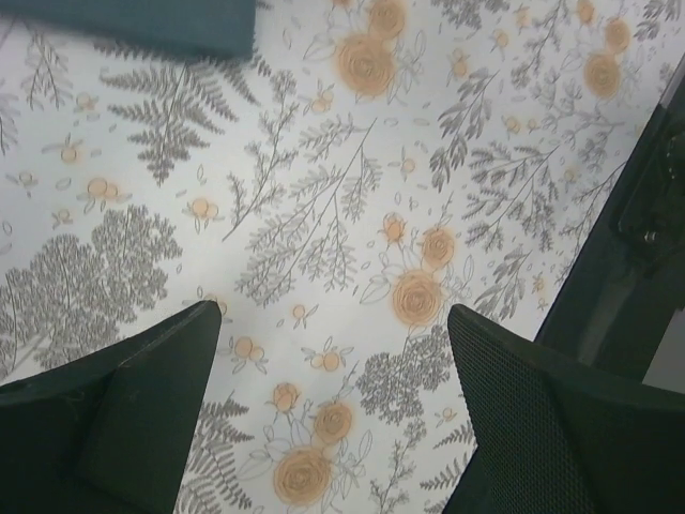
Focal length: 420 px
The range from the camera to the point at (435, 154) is 31 centimeters.
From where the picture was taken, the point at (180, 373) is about 12 centimeters away.
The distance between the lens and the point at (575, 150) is 35 centimeters.
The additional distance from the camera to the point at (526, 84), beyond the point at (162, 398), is 23 centimeters.
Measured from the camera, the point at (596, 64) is 36 centimeters away.
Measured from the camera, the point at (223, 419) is 27 centimeters away.
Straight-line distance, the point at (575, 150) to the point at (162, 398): 37 centimeters.
